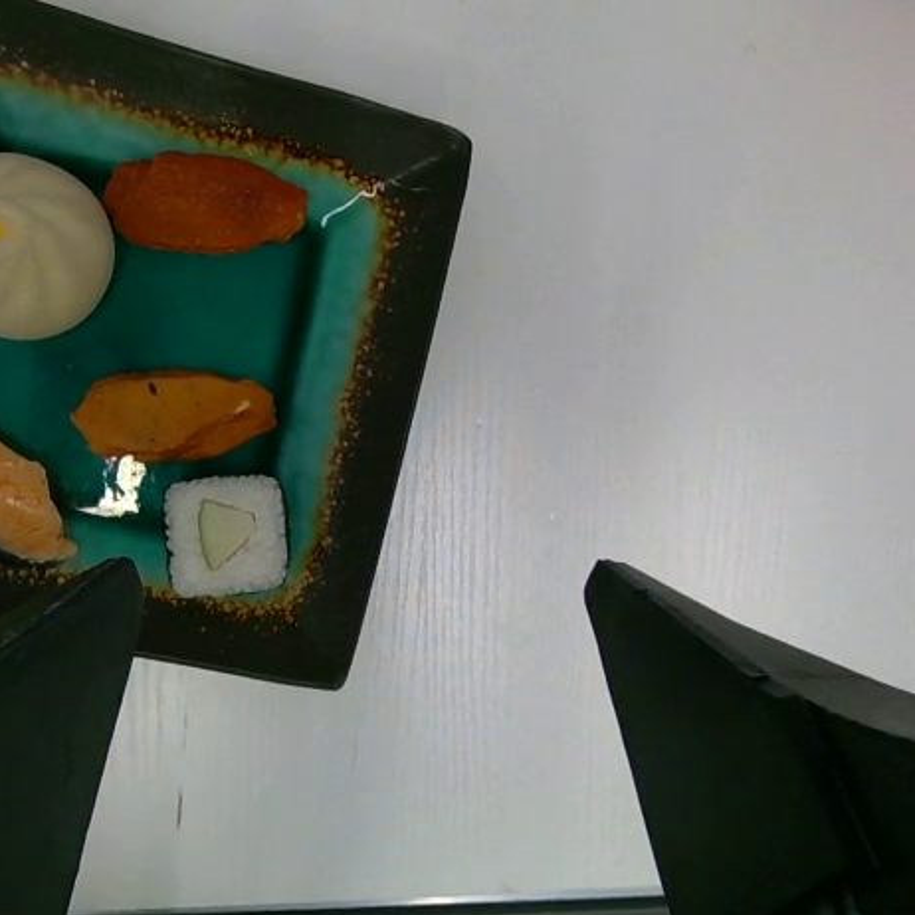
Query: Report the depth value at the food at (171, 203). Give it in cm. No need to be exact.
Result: Somewhere near 26 cm.
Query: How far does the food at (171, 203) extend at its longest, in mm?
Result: I'd say 68 mm.
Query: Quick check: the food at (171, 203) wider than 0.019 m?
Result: Yes
